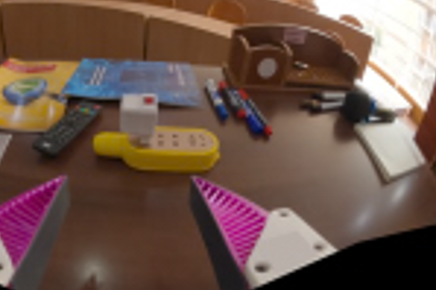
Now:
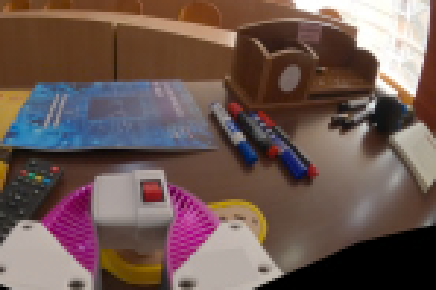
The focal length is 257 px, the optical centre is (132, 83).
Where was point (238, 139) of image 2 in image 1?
[217, 102]
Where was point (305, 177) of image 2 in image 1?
[262, 134]
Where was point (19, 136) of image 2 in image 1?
[73, 89]
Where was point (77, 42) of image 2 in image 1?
[111, 30]
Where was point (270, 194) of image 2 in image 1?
[232, 138]
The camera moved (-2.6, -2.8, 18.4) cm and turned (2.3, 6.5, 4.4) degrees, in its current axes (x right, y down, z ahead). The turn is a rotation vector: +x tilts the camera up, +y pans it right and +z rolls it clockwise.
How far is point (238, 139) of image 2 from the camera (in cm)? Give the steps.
In image 1: (217, 102)
Lens distortion: too large to triangulate
Depth by eye ≈ 31.5 cm
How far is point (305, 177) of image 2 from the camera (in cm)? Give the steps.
In image 1: (262, 134)
Lens distortion: too large to triangulate
Depth by eye ≈ 25.4 cm
